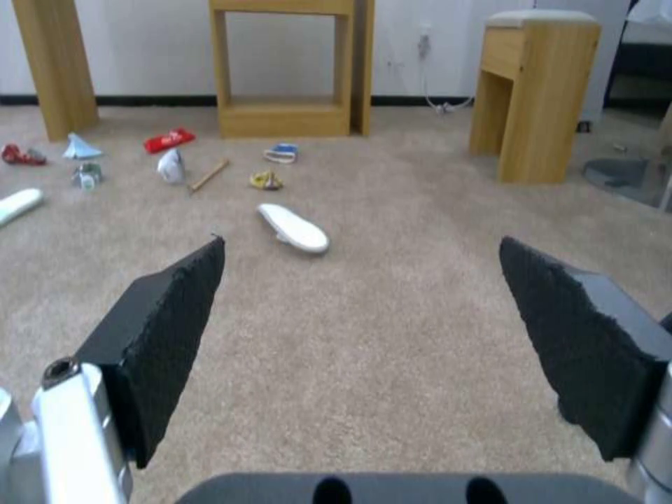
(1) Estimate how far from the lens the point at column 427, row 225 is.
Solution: Roughly 91.0 cm.
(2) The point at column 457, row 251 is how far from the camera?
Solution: Roughly 80.7 cm.
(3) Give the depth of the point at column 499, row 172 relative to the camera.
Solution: Roughly 117.9 cm.
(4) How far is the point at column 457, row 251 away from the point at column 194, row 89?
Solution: Roughly 179.3 cm.
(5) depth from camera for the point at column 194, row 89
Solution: Roughly 199.0 cm.
